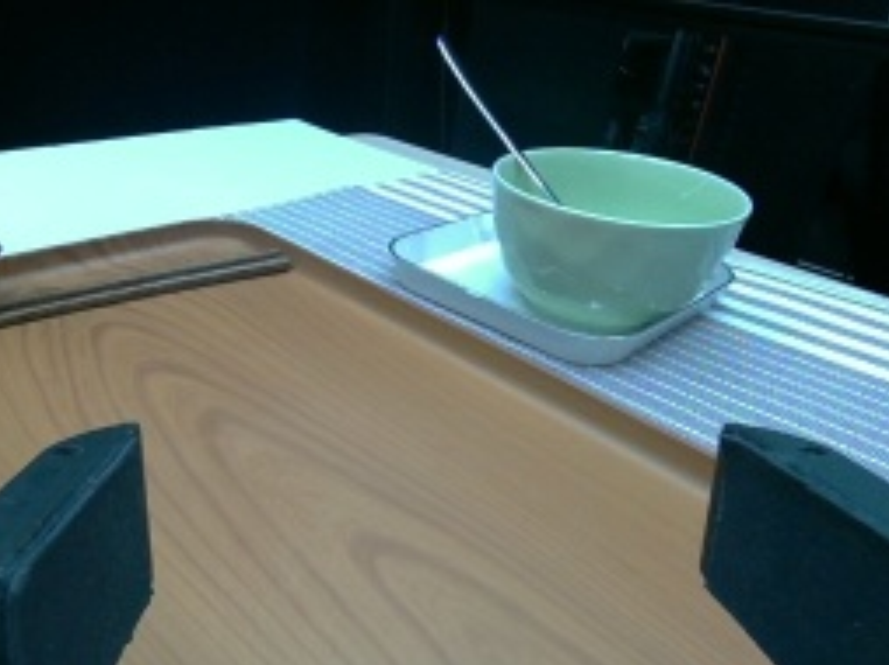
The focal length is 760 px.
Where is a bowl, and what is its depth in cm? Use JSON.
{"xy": [614, 253], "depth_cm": 32.8}
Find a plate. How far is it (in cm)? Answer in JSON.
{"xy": [460, 239], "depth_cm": 46.0}
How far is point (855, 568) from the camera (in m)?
0.07
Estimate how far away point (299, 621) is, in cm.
20.8
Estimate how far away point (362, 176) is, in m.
0.59
